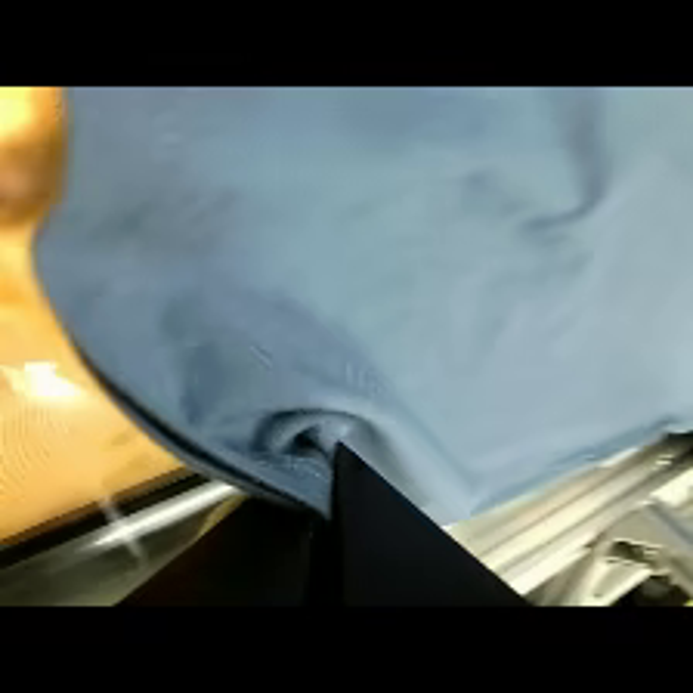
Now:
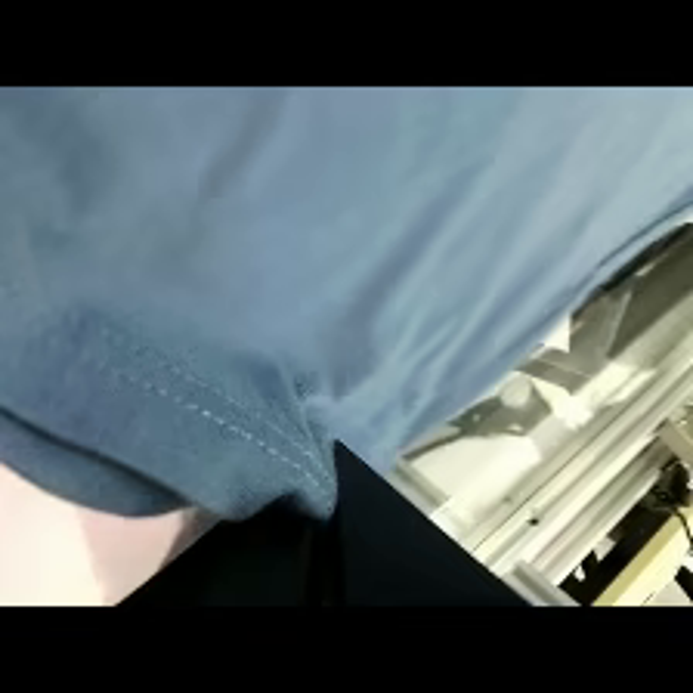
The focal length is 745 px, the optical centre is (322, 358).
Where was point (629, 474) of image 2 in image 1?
out of view
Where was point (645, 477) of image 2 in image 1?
out of view
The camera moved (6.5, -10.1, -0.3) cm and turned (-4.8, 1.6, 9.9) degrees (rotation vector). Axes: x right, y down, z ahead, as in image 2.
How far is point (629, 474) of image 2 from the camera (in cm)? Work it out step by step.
In image 1: out of view, so can't triangulate
Depth ≈ 60.5 cm
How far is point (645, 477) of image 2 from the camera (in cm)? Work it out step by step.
In image 1: out of view, so can't triangulate
Depth ≈ 61.3 cm
